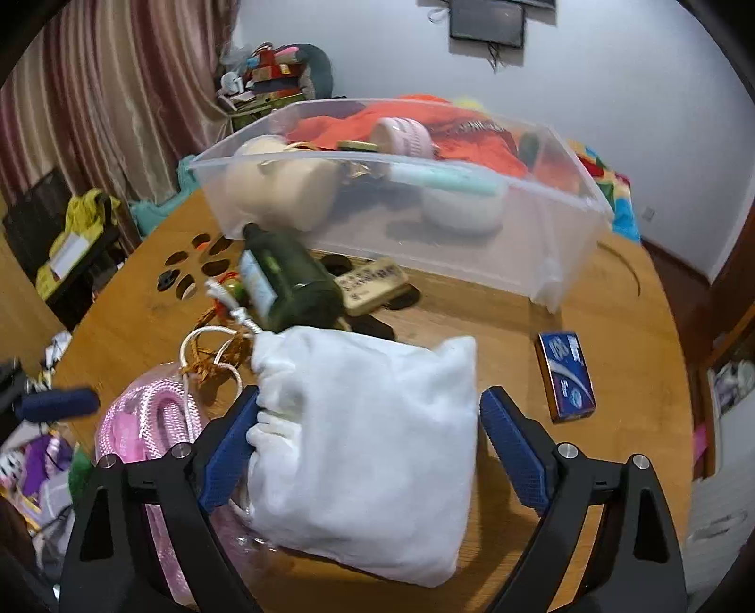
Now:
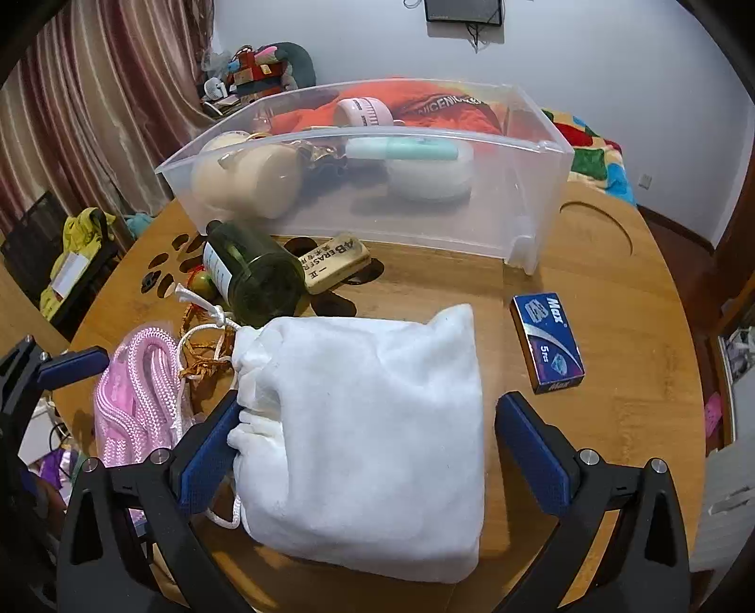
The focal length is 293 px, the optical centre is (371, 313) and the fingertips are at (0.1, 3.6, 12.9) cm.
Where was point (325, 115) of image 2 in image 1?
[355, 127]
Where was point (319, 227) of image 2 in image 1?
[353, 245]
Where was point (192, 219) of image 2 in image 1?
[217, 220]
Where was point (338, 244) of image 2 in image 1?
[379, 268]
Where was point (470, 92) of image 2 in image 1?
[495, 118]
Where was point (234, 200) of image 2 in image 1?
[270, 208]
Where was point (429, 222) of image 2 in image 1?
[462, 254]
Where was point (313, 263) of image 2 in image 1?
[354, 285]
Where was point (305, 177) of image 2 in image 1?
[339, 192]
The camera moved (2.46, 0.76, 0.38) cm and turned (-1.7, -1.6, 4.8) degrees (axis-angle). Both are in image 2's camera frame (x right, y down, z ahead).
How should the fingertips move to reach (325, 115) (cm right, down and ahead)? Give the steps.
Same point in image 1: (355, 127)
Lens distortion: too large to triangulate
Depth by eye ≈ 24.0 cm
Right of the camera ≈ -4.6 cm
Down from the camera ≈ -19.7 cm
From the fingertips = (right, down, depth) - fingertips = (-4.6, -19.7, 24.0) - (0.1, 3.6, 12.9) = (-4.7, -23.3, 11.1) cm
Is that point where the fingertips would close? no
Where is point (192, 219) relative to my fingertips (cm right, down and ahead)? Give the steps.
Same point in image 1: (217, 220)
Lens distortion: too large to triangulate
Depth by eye ≈ 19.6 cm
Right of the camera ≈ -14.6 cm
Down from the camera ≈ -7.6 cm
From the fingertips = (right, down, depth) - fingertips = (-14.6, -7.6, 19.6) - (0.1, 3.6, 12.9) = (-14.7, -11.2, 6.7) cm
Is that point where the fingertips would close? no
